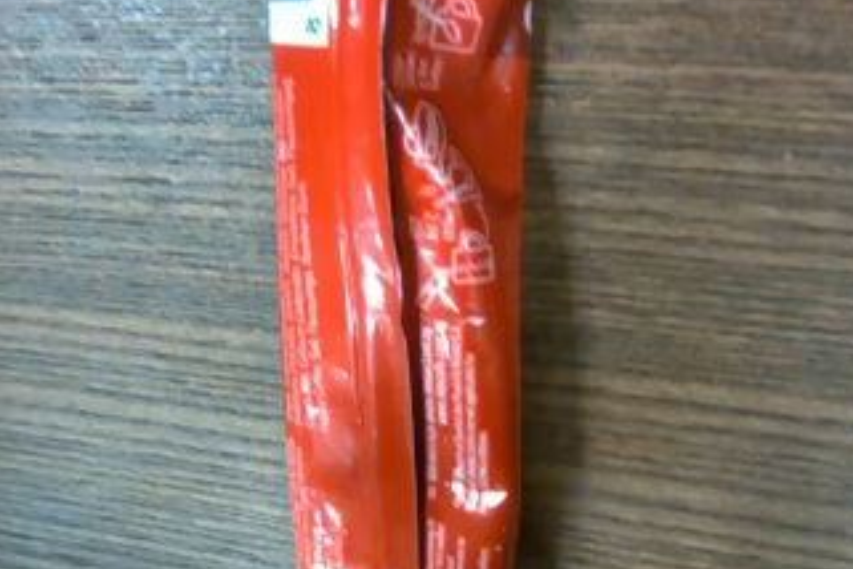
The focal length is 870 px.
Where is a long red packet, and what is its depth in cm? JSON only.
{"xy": [399, 208], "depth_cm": 8.7}
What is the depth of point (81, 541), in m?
0.14
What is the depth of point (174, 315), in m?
0.12
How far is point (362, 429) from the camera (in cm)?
9.7
